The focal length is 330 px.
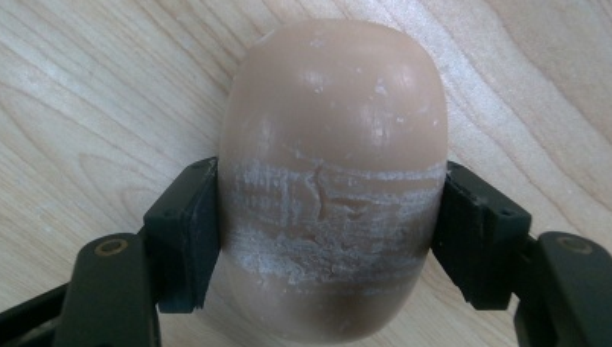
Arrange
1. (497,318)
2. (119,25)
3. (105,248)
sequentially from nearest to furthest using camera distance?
(105,248) < (119,25) < (497,318)

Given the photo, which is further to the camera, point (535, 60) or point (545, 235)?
point (535, 60)

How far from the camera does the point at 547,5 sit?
0.287ft

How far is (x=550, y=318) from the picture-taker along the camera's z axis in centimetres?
6.2

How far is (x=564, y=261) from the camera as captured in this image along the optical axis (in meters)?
0.061

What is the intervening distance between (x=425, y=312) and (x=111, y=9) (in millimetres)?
140

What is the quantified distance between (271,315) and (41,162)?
87 mm

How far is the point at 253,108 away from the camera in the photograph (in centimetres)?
6.8

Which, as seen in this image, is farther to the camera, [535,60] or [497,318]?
[497,318]

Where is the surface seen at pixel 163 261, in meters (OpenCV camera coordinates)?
(-0.029, 0.018, 0.066)

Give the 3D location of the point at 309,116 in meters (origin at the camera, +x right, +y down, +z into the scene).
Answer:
(0.001, -0.011, 0.064)

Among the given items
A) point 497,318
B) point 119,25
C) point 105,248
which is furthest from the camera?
point 497,318

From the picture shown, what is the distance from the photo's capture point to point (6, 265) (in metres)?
0.117

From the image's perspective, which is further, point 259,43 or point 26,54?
point 26,54

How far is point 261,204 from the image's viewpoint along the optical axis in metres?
0.072

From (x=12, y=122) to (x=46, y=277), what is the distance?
57 mm

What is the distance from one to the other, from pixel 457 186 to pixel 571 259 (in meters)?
0.025

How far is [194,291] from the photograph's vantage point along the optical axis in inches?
2.72

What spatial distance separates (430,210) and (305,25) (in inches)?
1.96

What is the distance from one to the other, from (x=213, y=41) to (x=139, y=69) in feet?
0.076

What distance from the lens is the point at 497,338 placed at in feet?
0.414

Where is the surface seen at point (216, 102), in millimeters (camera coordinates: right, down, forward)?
(-26, -21, 97)

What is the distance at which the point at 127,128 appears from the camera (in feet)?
0.327
